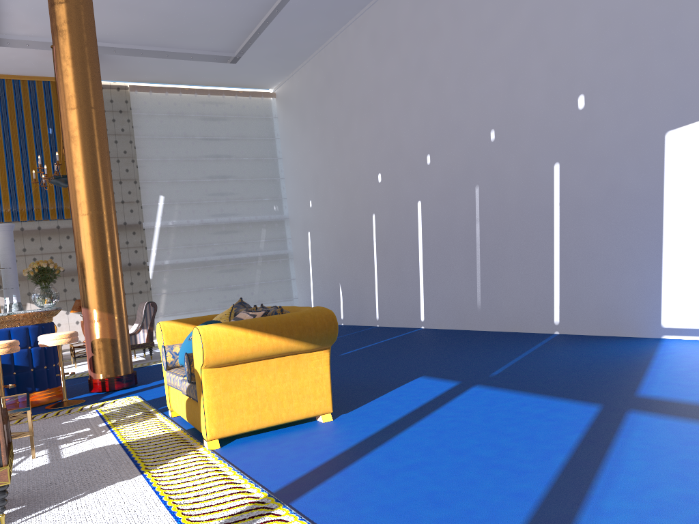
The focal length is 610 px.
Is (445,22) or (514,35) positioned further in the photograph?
(445,22)

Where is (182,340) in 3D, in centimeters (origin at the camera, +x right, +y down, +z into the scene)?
(-157, 63, 529)

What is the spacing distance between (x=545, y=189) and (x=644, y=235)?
1505mm

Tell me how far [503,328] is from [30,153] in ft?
33.0

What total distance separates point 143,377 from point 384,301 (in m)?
4.79

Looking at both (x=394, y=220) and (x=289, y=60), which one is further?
(x=289, y=60)

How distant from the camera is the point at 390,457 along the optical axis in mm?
3440

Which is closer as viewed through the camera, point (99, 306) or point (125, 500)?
point (125, 500)

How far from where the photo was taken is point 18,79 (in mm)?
12306

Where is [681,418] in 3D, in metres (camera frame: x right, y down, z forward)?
(1.87, 0.88, 3.55)

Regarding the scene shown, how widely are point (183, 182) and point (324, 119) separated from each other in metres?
3.61

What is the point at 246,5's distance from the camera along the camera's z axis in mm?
10890

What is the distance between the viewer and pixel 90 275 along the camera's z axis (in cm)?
712

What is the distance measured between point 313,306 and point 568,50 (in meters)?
8.64

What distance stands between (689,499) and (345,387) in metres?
3.59

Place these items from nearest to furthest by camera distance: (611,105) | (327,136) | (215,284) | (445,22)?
(611,105)
(445,22)
(327,136)
(215,284)

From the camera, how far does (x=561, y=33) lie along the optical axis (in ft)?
23.8

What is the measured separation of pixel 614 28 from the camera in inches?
261

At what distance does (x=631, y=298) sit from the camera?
677 cm

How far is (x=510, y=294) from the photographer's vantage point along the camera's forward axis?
8445 mm

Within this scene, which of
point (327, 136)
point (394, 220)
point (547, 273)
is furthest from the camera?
point (327, 136)

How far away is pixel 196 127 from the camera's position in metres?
14.0

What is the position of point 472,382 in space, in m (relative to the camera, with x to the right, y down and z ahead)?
(0.96, 1.00, 5.30)
